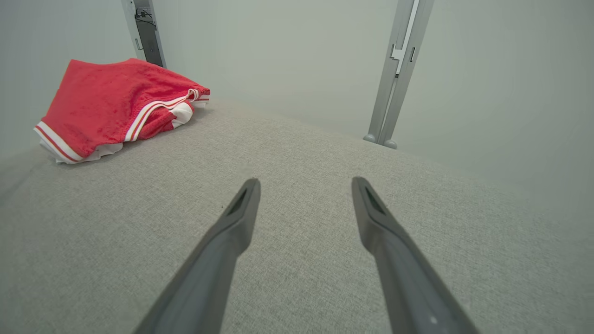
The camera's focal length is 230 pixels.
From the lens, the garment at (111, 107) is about 34cm away.
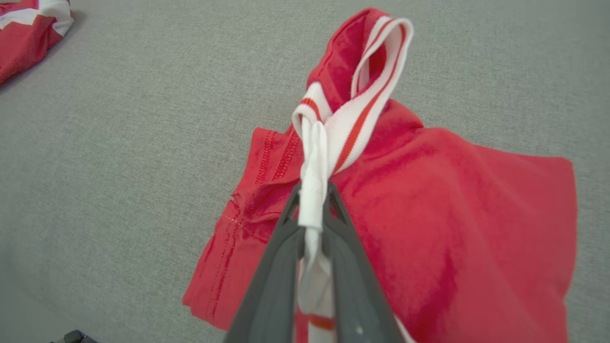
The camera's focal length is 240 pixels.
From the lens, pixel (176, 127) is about 22cm away.
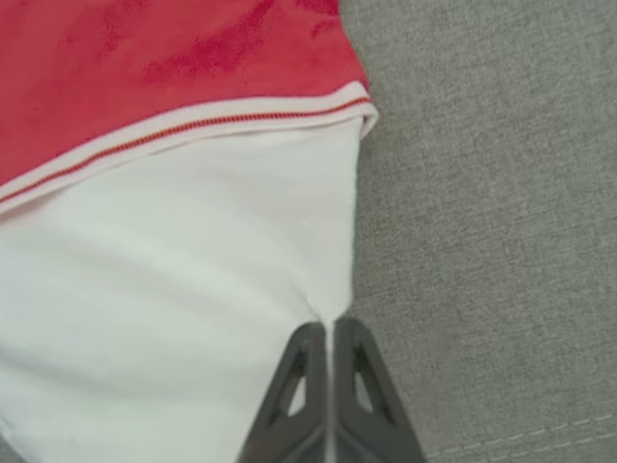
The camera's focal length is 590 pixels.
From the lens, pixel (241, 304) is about 14cm away.
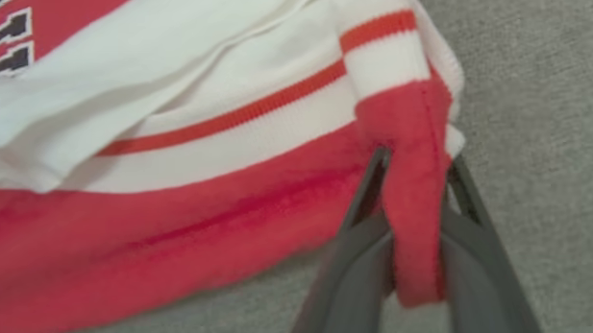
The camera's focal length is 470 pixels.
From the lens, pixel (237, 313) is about 14cm away.
